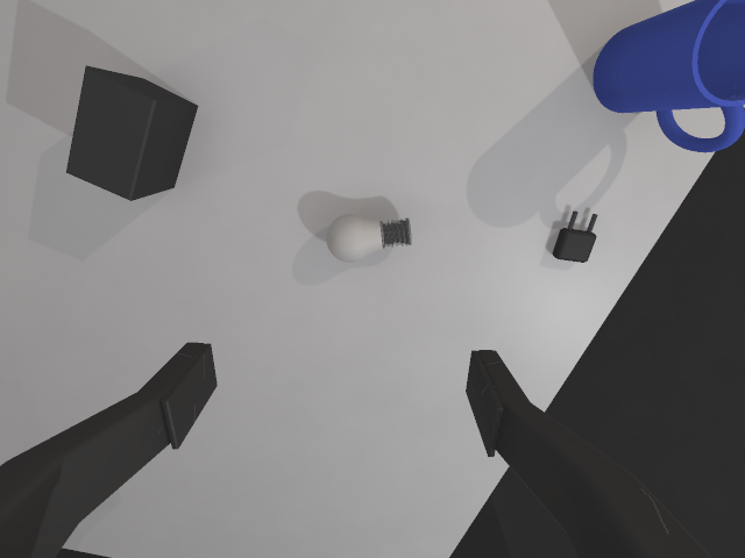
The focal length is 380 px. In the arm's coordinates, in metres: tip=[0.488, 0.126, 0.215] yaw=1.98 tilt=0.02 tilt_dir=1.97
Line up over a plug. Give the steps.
Plug: at (575, 242)
Where the gripper would land: (356, 232)
Gap right in the picture ≈ 0.205 m
Gap up in the picture ≈ -0.013 m
Picture right, in the arm's axes = (cos(yaw), sin(yaw)) = (cos(1.98), sin(1.98)) = (-0.398, 0.917)
Picture up, in the arm's axes = (-sin(yaw), cos(yaw)) = (-0.917, -0.398)
Move = gap right × picture right + gap up × picture up = 0.205 × (-0.398, 0.917) + (-0.013) × (-0.917, -0.398) = (-0.070, 0.193) m
Target = tip + move = (0.488, 0.126) + (-0.070, 0.193) = (0.418, 0.319) m
Distance to move = √((-0.070)² + 0.193²) = 0.205 m
Lined up before the move (within 0.02 m)? 0.205 ≥ 0.02, so no
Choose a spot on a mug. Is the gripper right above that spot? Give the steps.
Mug: at (669, 69)
Where the gripper would land: (356, 232)
Gap right in the picture ≈ 0.196 m
Gap up in the picture ≈ 0.121 m
Picture right, in the arm's axes = (cos(yaw), sin(yaw)) = (cos(1.98), sin(1.98)) = (-0.398, 0.917)
Picture up, in the arm's axes = (-sin(yaw), cos(yaw)) = (-0.917, -0.398)
Move = gap right × picture right + gap up × picture up = 0.196 × (-0.398, 0.917) + 0.121 × (-0.917, -0.398) = (-0.189, 0.132) m
Target = tip + move = (0.488, 0.126) + (-0.189, 0.132) = (0.299, 0.258) m
Distance to move = √((-0.189)² + 0.132²) = 0.231 m
Lined up (within 0.02 m)? 0.231 ≥ 0.02, so no
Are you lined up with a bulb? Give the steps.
Bulb: at (364, 236)
Where the gripper would land: (356, 232)
Gap right in the picture ≈ 0.008 m
Gap up in the picture ≈ -0.004 m
Picture right, in the arm's axes = (cos(yaw), sin(yaw)) = (cos(1.98), sin(1.98)) = (-0.398, 0.917)
Picture up, in the arm's axes = (-sin(yaw), cos(yaw)) = (-0.917, -0.398)
Move = gap right × picture right + gap up × picture up = 0.008 × (-0.398, 0.917) + (-0.004) × (-0.917, -0.398) = (0.000, 0.009) m
Target = tip + move = (0.488, 0.126) + (0.000, 0.009) = (0.488, 0.135) m
Distance to move = √(0.000² + 0.009²) = 0.009 m
Lined up (within 0.02 m)? 0.009 < 0.02, so yes
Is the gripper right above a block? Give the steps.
Block: at (128, 134)
Where the gripper would land: (356, 232)
Gap right in the picture ≈ -0.158 m
Gap up in the picture ≈ 0.074 m
Picture right, in the arm's axes = (cos(yaw), sin(yaw)) = (cos(1.98), sin(1.98)) = (-0.398, 0.917)
Picture up, in the arm's axes = (-sin(yaw), cos(yaw)) = (-0.917, -0.398)
Move = gap right × picture right + gap up × picture up = -0.158 × (-0.398, 0.917) + 0.074 × (-0.917, -0.398) = (-0.005, -0.174) m
Target = tip + move = (0.488, 0.126) + (-0.005, -0.174) = (0.483, -0.048) m
Distance to move = √((-0.005)² + (-0.174)²) = 0.174 m
Lined up (within 0.02 m)? 0.174 ≥ 0.02, so no
